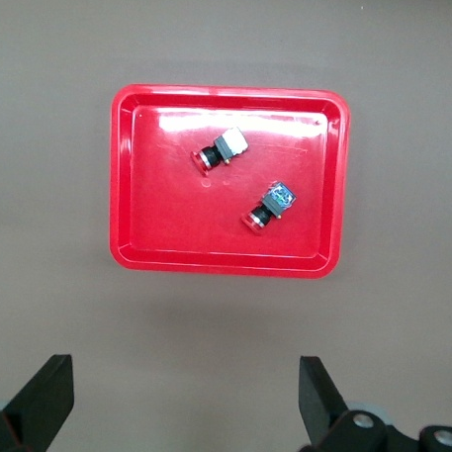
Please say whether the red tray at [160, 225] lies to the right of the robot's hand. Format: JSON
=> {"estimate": false}
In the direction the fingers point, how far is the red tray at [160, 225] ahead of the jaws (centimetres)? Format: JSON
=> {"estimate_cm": 41.6}
